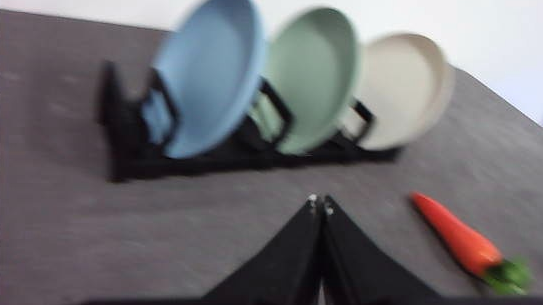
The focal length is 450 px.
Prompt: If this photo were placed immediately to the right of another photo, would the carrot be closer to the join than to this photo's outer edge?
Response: no

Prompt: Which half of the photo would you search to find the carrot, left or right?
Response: right

